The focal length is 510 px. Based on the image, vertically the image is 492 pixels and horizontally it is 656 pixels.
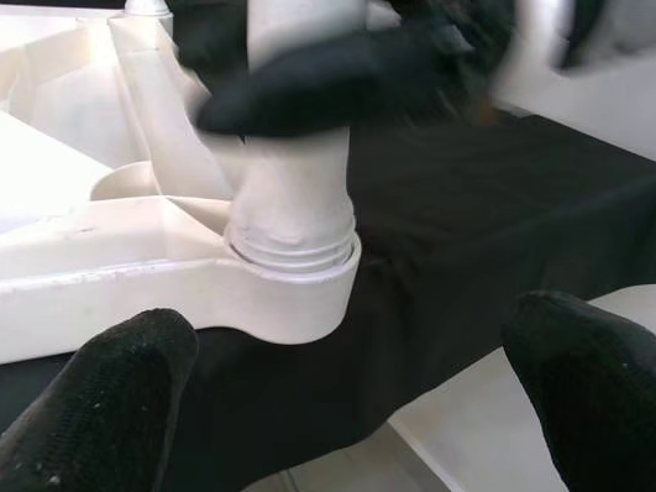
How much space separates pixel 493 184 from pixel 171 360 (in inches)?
14.25

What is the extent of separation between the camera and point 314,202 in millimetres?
209

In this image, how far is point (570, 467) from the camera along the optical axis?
3.06 inches

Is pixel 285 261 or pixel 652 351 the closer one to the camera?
pixel 652 351

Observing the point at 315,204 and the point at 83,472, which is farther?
the point at 315,204

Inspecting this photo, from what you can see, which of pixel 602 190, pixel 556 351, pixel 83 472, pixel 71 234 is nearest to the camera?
pixel 83 472

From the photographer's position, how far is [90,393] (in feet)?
0.22

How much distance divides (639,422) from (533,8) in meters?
0.12

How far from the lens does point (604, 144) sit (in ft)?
1.69

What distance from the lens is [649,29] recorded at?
6.34 inches

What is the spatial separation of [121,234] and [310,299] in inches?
3.38

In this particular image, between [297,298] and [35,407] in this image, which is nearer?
[35,407]

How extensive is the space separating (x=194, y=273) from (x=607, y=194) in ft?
1.13

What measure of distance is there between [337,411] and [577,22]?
223 millimetres

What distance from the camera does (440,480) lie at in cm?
84.4

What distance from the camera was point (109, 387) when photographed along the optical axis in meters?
0.07

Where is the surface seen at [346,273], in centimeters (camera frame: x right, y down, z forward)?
(0.8, 1.3, 23.3)

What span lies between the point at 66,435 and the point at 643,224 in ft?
1.57

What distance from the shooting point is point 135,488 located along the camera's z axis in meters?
0.07

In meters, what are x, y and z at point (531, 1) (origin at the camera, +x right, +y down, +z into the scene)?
(0.057, -0.068, 0.143)

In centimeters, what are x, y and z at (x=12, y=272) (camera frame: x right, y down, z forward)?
(-11.8, 1.0, 18.5)

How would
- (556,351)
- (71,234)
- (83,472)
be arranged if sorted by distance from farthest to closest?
(71,234), (556,351), (83,472)

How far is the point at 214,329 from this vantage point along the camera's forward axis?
231mm
